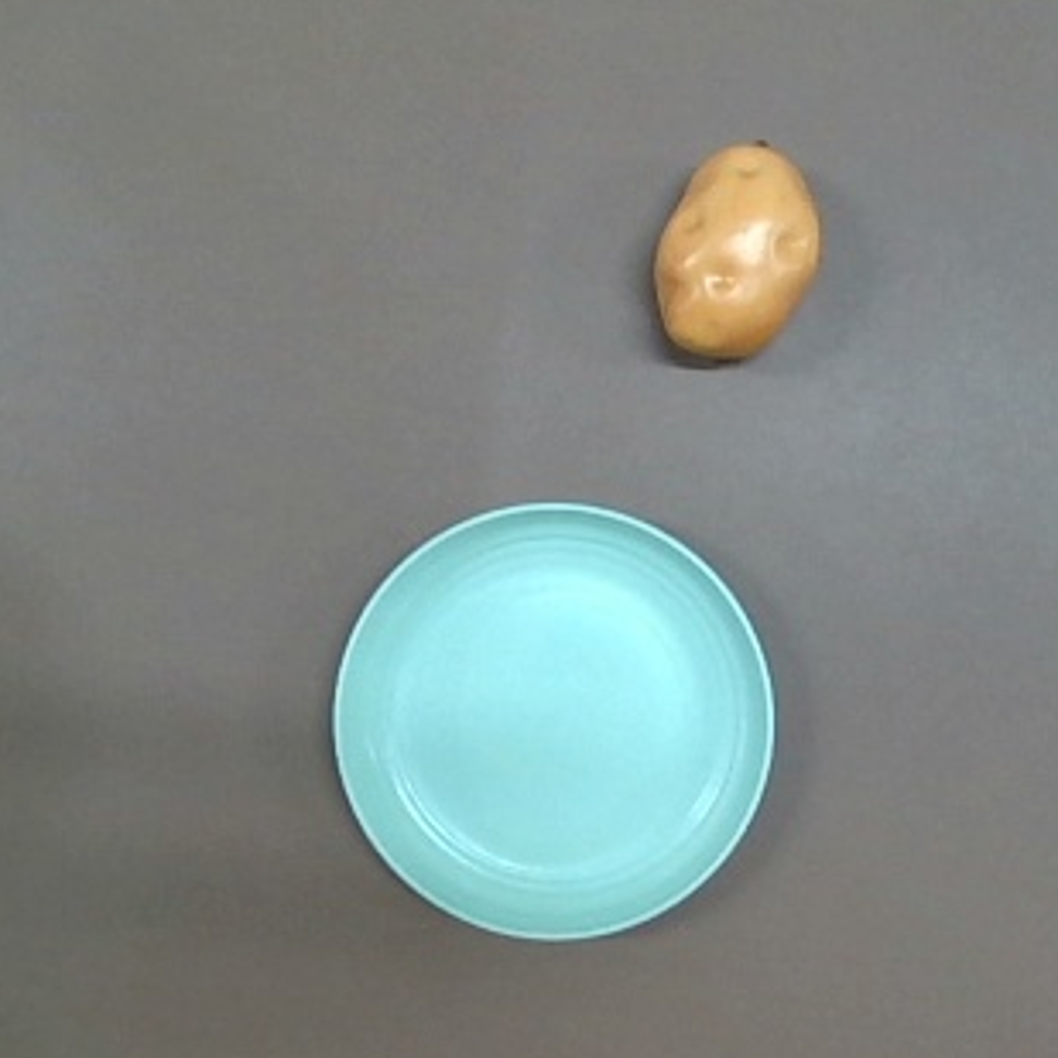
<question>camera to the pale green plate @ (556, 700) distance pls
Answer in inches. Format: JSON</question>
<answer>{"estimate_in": 23.9}</answer>
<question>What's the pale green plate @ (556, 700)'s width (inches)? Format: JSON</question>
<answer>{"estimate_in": 7.8}</answer>
